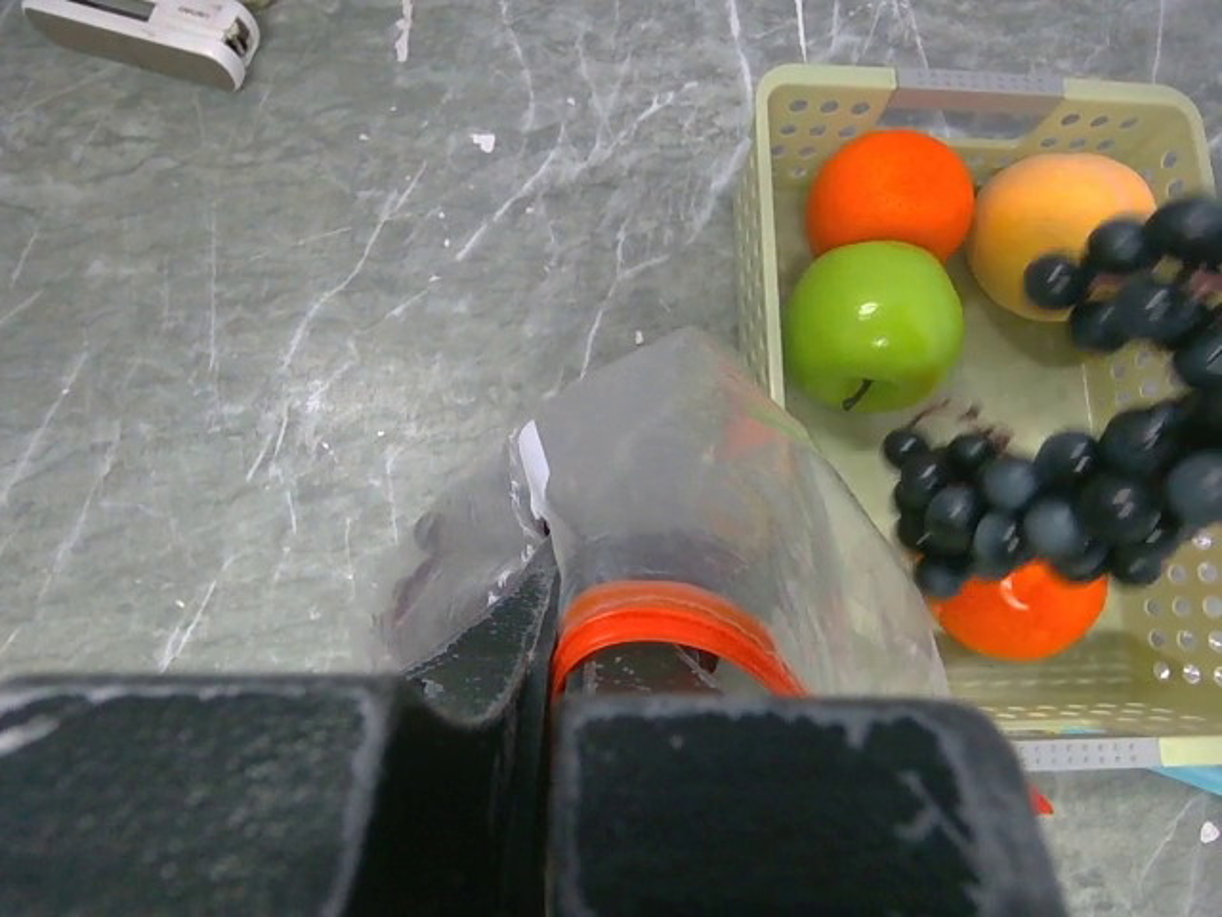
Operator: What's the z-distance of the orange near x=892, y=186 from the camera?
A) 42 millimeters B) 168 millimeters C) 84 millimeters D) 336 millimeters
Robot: D
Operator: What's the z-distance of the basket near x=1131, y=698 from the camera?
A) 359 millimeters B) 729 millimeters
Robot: A
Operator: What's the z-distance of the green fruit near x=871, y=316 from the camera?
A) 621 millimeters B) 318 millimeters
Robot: B
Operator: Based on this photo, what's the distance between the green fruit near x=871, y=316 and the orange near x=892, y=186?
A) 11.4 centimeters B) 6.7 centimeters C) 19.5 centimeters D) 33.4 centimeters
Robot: B
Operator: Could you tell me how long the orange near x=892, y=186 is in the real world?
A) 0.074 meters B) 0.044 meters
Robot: A
